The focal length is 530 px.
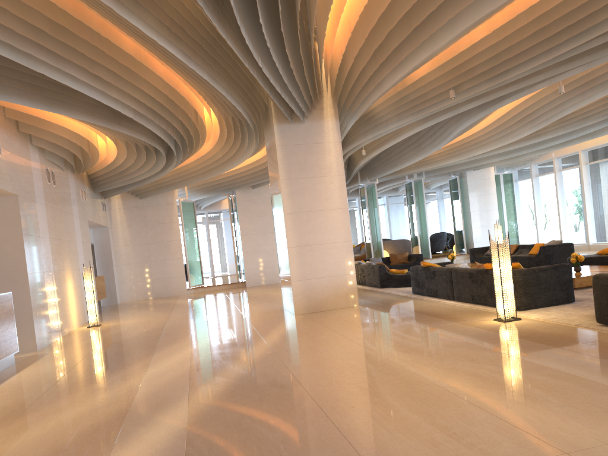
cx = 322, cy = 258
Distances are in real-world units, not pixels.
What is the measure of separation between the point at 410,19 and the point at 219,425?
16.7ft

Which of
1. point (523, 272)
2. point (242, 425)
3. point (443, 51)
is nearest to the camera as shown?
point (242, 425)

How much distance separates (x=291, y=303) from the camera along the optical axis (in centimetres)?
998

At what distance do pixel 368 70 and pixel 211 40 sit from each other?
8.37ft

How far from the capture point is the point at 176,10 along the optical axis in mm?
5576

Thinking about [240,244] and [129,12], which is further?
[240,244]

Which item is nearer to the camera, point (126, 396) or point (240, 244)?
point (126, 396)

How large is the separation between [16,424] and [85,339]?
17.6 feet

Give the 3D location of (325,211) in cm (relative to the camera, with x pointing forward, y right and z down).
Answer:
(985, 5, -87)

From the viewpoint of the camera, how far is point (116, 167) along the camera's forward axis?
540 inches

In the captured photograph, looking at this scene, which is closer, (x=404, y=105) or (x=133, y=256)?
(x=404, y=105)

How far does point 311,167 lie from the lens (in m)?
9.79

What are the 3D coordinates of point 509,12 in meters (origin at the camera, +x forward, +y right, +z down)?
(6.95, 2.47, -3.24)

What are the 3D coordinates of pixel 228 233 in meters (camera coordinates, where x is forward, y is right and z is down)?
(26.48, -4.72, -1.24)

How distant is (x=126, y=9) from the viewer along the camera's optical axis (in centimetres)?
486

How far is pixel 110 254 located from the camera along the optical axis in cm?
1767

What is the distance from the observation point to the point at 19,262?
8672mm

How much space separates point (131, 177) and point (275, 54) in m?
8.76

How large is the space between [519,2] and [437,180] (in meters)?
19.1

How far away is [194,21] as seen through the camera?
19.4 ft

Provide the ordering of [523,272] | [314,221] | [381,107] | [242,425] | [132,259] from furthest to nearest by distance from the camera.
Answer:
[132,259] > [381,107] > [314,221] > [523,272] > [242,425]

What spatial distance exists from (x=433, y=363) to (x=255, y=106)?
245 inches

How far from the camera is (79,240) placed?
42.6 ft
